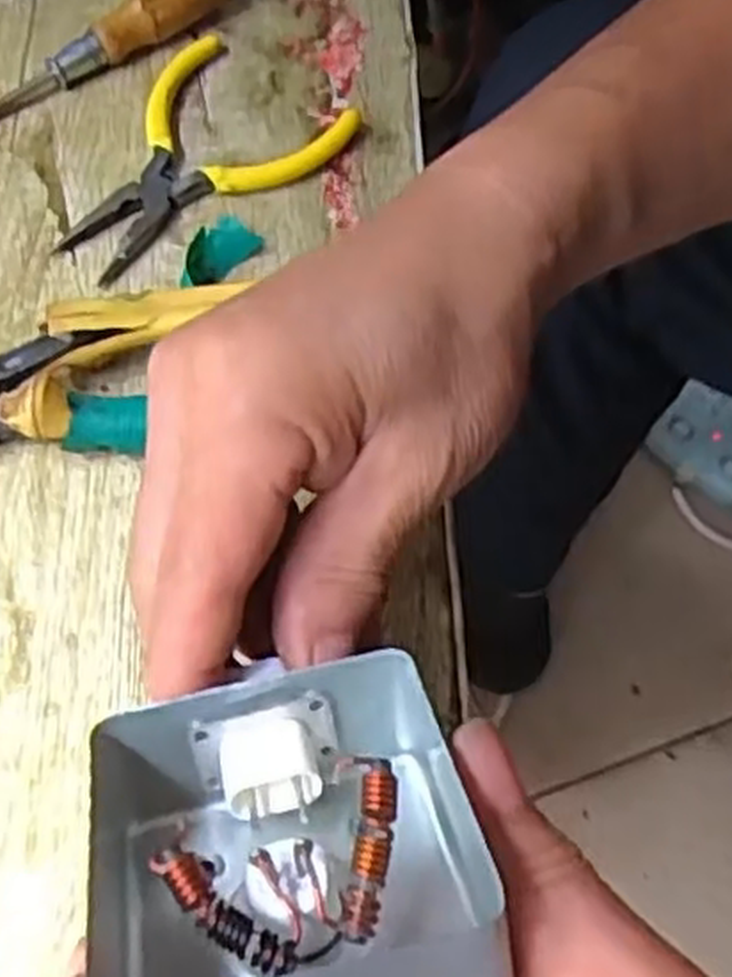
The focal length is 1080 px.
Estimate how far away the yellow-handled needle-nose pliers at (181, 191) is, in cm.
40.4
